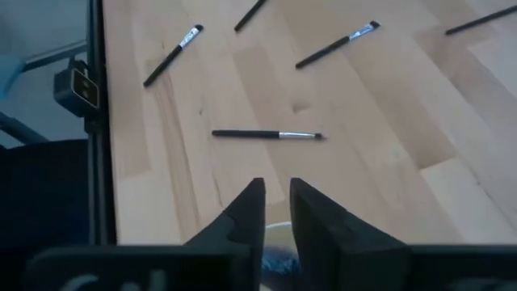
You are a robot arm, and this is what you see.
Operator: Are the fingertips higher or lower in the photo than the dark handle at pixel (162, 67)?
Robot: In the photo, the fingertips appear lower than the dark handle at pixel (162, 67).
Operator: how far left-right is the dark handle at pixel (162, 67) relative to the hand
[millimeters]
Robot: Maybe 155 millimeters left.
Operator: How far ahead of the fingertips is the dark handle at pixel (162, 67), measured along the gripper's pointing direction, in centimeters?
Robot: Roughly 31.9 centimeters.
